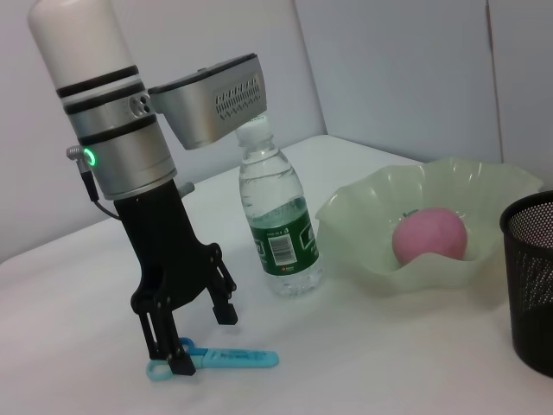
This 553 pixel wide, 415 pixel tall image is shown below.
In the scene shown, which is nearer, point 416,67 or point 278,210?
point 278,210

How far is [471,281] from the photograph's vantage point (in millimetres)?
472

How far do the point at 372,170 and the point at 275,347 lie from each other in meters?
0.382

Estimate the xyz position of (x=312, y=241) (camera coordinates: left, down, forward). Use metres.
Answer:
(-0.029, 0.032, 0.514)

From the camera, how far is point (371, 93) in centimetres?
80.2

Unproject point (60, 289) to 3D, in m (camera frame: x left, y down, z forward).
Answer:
(0.287, 0.104, 0.682)

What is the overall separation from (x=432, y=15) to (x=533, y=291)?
40.7 centimetres

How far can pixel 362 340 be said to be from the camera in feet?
1.444

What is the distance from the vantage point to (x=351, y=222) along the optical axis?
1.856 ft

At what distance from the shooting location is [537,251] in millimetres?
319

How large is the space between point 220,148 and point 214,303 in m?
0.521

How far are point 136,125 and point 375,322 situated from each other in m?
0.258

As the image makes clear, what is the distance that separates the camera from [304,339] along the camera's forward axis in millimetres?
461

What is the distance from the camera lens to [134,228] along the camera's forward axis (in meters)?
0.374

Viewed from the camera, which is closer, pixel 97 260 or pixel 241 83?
pixel 241 83

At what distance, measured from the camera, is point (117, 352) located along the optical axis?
1.701ft

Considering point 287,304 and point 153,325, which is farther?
point 287,304

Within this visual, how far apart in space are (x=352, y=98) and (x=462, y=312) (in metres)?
0.495

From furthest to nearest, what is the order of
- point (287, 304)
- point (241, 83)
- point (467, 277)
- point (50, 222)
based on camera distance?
point (50, 222) → point (287, 304) → point (467, 277) → point (241, 83)

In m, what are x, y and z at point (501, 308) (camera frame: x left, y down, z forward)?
(-0.180, 0.082, 0.433)

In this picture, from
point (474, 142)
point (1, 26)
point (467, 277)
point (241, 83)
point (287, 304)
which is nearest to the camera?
point (241, 83)

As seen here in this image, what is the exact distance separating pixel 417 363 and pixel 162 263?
206 mm

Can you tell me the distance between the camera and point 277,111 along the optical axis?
94.9 cm
